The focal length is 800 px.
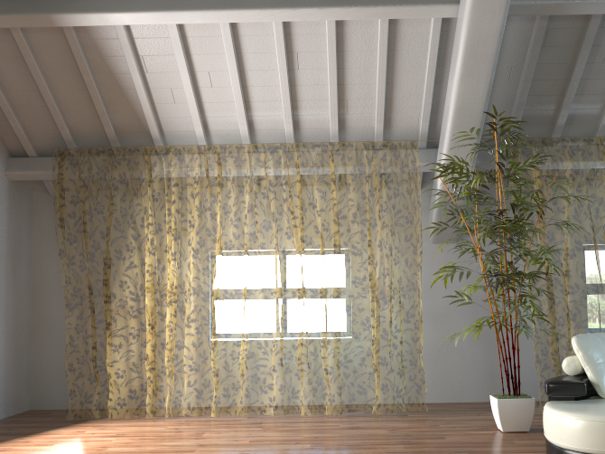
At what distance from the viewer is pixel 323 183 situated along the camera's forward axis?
14411 mm

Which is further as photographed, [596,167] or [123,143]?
[596,167]

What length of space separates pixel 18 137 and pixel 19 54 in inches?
42.9

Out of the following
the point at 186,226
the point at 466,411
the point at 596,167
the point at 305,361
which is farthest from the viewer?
the point at 186,226

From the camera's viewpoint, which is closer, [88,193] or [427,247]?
[427,247]

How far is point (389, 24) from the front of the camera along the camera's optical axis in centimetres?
656

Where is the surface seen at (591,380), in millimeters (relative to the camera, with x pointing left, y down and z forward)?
(-1828, 970, 4994)

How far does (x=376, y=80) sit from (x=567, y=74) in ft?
5.55

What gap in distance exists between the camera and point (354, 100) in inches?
290

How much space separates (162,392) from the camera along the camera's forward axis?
52.4 feet

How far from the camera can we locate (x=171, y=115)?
7.56m

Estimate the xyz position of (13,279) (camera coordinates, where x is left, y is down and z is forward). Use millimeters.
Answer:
(2871, 519, 8092)

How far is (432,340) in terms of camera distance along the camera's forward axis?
8.26 meters

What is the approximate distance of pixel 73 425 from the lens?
23.4 feet

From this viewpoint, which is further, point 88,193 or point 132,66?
point 88,193

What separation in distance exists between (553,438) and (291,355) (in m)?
10.4

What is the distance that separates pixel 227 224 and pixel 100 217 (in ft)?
10.1

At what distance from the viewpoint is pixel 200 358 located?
15.5 meters

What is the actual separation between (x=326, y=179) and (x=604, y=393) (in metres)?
10.4

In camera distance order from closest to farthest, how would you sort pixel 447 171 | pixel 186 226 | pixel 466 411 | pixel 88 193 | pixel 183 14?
pixel 183 14 → pixel 447 171 → pixel 466 411 → pixel 186 226 → pixel 88 193

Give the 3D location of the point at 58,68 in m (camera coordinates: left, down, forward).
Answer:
(2.12, -1.37, 7.06)

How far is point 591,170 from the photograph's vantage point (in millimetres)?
12793

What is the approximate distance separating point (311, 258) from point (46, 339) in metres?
7.15
